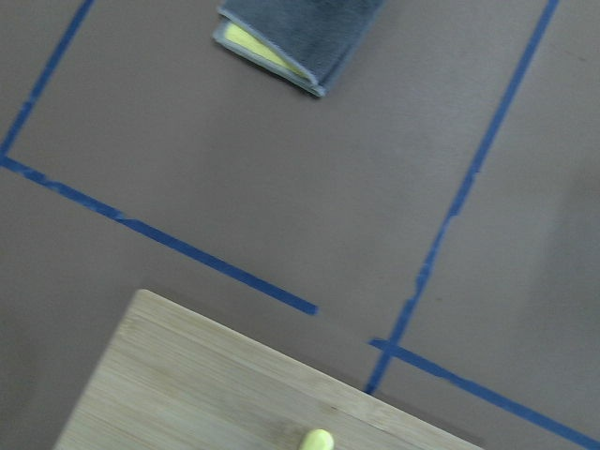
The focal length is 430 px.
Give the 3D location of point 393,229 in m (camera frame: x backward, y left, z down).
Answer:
(-0.393, -0.084, 0.005)

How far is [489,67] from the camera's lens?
0.413 m

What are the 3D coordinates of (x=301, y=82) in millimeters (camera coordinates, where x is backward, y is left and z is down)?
(-398, 0, -129)

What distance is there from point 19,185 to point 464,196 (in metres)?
0.406

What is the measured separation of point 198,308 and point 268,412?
0.349ft

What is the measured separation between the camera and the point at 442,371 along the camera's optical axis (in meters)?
0.379

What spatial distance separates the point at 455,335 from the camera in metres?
0.383

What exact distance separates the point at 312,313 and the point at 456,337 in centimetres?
12.8

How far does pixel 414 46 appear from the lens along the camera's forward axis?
0.414 meters

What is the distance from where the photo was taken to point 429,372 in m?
0.379

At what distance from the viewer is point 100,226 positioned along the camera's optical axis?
0.390 meters

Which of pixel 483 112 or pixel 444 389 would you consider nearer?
pixel 444 389

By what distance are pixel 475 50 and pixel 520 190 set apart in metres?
0.141

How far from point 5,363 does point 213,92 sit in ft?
0.992

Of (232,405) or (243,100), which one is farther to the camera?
(243,100)

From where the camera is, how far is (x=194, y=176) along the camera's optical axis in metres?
0.396

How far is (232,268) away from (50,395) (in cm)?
19.0

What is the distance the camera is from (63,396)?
14.67 inches

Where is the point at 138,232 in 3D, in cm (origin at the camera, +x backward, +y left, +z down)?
(-39.0, 14.6, 0.8)

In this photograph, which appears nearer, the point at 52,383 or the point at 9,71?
the point at 52,383

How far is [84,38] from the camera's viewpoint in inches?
16.10
